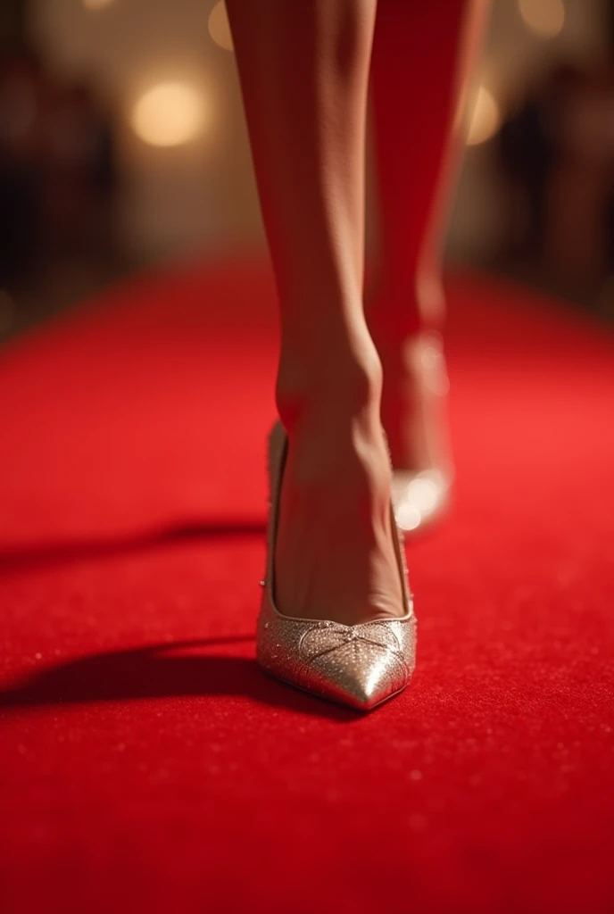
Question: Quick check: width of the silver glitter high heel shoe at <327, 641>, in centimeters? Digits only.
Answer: 8.2

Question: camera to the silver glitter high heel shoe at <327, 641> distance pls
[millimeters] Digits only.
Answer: 780

